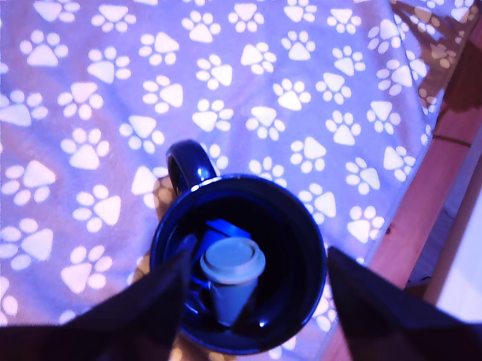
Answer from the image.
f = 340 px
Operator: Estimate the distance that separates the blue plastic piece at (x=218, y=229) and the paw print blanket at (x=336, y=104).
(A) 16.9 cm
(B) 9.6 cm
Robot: A
